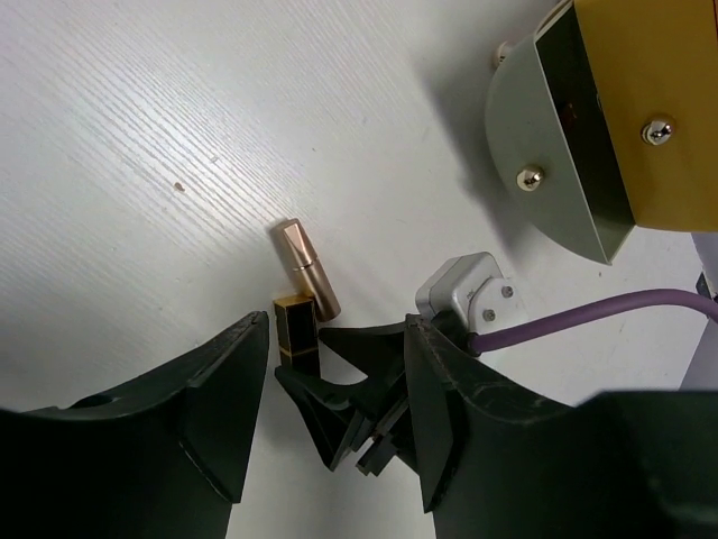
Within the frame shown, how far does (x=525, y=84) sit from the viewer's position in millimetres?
325

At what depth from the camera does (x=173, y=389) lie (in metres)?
0.082

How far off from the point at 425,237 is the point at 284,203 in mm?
141

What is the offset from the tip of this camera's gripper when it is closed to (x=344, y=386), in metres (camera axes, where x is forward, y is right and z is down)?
(0.113, 0.002, 0.050)

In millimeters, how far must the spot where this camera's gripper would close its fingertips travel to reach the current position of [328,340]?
191

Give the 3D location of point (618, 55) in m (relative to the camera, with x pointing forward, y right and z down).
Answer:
(0.318, 0.196, -0.159)

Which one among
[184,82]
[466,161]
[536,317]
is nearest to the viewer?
[184,82]

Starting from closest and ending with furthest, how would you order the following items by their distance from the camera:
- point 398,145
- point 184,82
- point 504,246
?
point 184,82 < point 398,145 < point 504,246

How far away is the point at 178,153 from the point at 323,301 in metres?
0.141

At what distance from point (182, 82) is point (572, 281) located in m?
0.481

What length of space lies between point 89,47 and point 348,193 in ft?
0.622

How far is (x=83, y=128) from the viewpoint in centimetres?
24.8

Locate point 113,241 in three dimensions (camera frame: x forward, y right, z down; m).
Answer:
(0.264, -0.143, -0.019)

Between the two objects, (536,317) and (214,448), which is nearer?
(214,448)

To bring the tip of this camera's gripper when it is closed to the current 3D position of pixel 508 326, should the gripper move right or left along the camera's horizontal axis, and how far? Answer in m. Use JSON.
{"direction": "right", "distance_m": 0.078}

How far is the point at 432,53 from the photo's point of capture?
0.376m

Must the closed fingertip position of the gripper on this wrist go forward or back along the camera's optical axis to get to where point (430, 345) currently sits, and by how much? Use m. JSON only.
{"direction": "back", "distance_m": 0.038}

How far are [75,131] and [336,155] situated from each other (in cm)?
17.1

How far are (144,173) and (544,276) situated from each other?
1.406 ft

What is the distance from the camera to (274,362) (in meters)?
0.332

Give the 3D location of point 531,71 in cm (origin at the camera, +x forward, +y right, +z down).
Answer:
(31.5, 13.0, -14.6)

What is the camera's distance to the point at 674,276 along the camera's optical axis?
706mm

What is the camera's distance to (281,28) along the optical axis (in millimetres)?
302

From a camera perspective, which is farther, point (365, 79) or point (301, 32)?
point (365, 79)

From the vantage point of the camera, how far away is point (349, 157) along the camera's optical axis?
34.5cm

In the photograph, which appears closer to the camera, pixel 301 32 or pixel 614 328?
pixel 301 32

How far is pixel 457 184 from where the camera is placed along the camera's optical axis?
1.350ft
